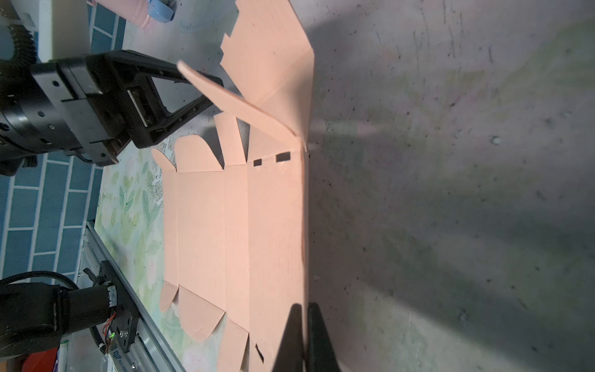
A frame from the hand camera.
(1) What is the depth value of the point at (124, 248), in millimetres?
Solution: Its depth is about 406 mm.
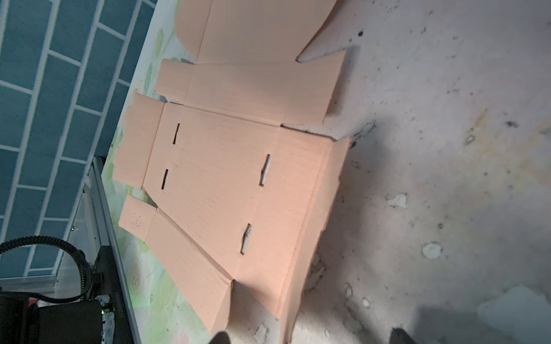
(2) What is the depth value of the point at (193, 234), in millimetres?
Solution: Its depth is about 220 mm.
